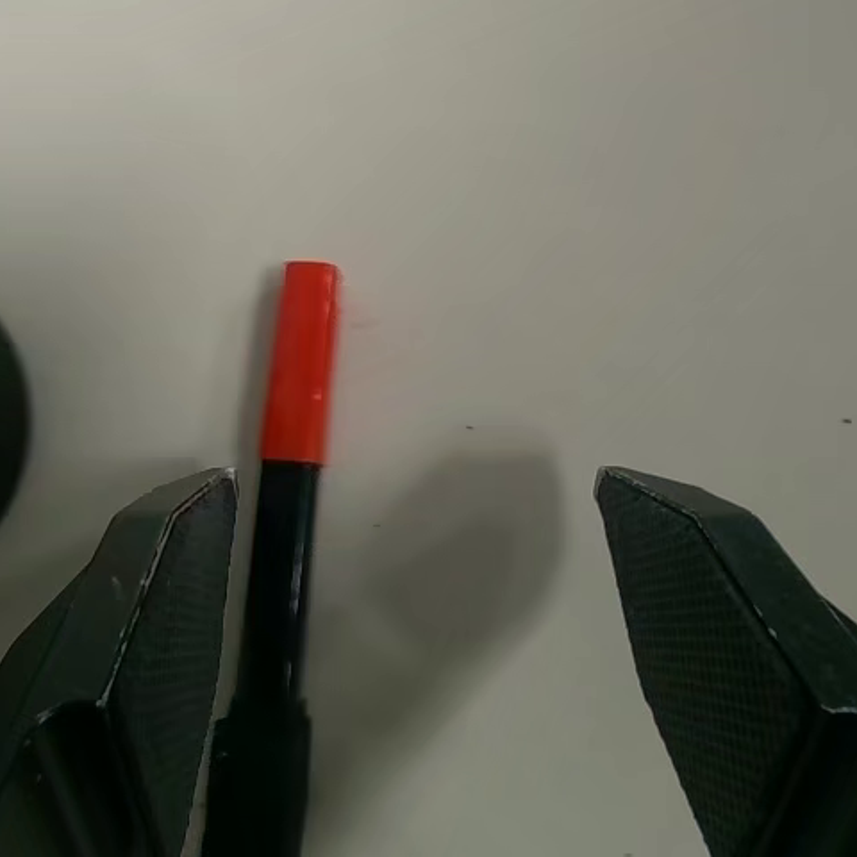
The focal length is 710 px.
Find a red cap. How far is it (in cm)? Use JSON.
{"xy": [304, 357], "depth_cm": 11.4}
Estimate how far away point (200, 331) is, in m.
0.118
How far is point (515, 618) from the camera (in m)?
0.108
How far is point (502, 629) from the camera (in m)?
0.108
